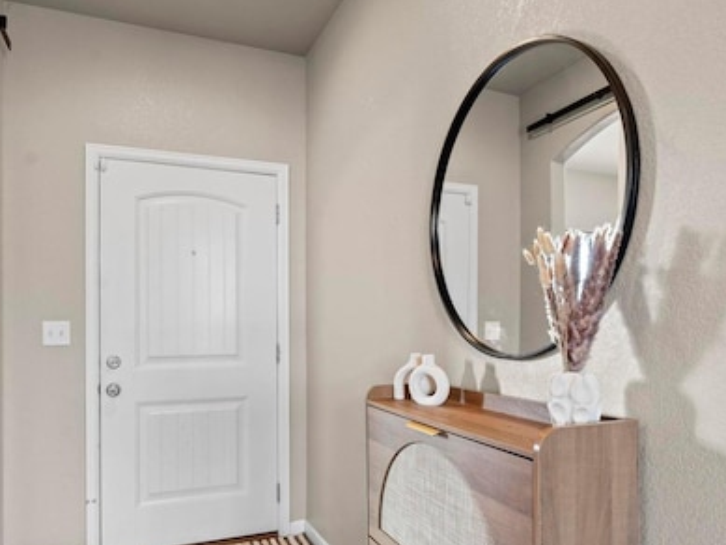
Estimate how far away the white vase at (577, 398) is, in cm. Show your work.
Opposite edges: (547, 400), (601, 400)
Actual span ~ 10.5 cm
Apparent span = 601 - 547 = 54 px
Focal length ~ 520 px
Depth = focal length * actual span / apparent span = 520 * 10.5 / 54 = 101.1 cm
